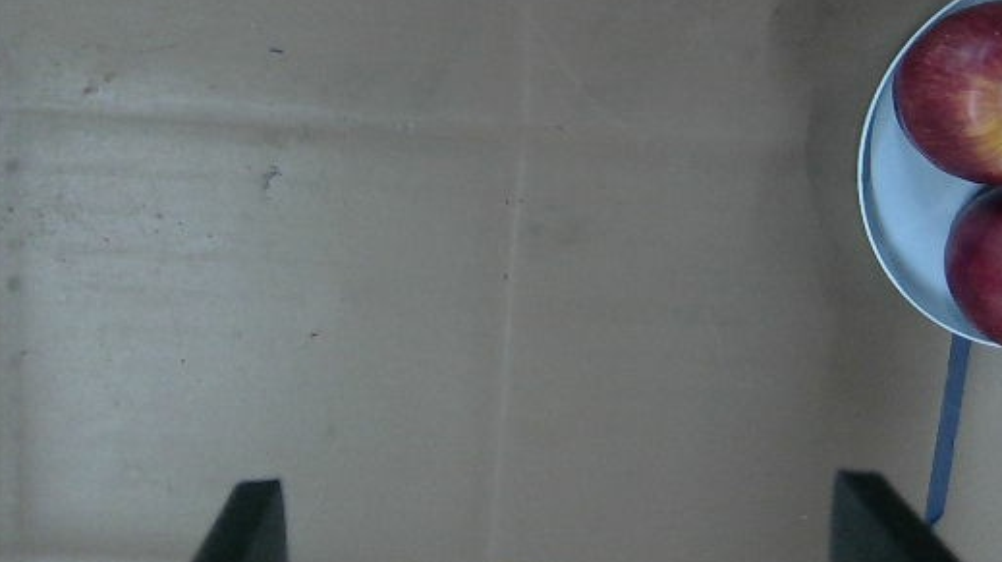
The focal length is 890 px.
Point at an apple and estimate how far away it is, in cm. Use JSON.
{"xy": [999, 85], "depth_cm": 36.8}
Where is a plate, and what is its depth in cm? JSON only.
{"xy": [914, 201], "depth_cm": 44.2}
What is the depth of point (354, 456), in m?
0.458
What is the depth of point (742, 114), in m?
0.438
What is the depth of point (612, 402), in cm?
45.7
